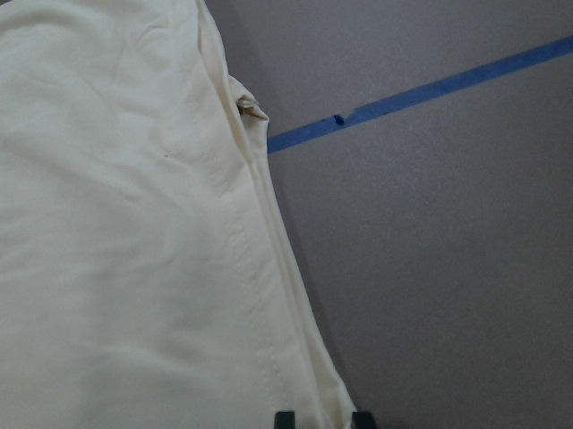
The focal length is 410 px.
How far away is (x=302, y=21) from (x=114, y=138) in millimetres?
134

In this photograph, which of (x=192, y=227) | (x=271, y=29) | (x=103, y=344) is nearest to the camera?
(x=103, y=344)

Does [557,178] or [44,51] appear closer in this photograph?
[557,178]

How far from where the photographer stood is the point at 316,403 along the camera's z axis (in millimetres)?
159

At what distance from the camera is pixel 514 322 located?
163mm

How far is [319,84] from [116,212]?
0.129m

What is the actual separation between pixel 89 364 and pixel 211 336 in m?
0.055

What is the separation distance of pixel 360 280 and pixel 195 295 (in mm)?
74

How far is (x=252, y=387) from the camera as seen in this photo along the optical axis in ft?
0.547

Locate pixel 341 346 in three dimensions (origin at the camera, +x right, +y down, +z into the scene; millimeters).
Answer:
(22, 55, 170)

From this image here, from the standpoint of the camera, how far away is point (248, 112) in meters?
0.230

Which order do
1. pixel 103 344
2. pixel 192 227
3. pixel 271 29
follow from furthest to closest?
pixel 271 29 > pixel 192 227 > pixel 103 344

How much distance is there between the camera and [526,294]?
6.55 inches

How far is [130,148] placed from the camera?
0.750 feet

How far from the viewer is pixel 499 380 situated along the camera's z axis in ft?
0.509

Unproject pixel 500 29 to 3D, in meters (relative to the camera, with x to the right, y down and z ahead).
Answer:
(0.118, -0.101, 0.228)

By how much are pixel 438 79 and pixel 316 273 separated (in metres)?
0.125

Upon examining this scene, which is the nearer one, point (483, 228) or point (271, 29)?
point (483, 228)

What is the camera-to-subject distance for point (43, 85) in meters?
0.257

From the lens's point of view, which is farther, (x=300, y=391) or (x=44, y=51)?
(x=44, y=51)

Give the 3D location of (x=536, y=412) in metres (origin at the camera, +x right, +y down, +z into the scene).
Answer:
(0.090, 0.072, 0.148)

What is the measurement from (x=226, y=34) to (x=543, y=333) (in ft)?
0.783

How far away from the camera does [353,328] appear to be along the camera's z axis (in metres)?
0.172
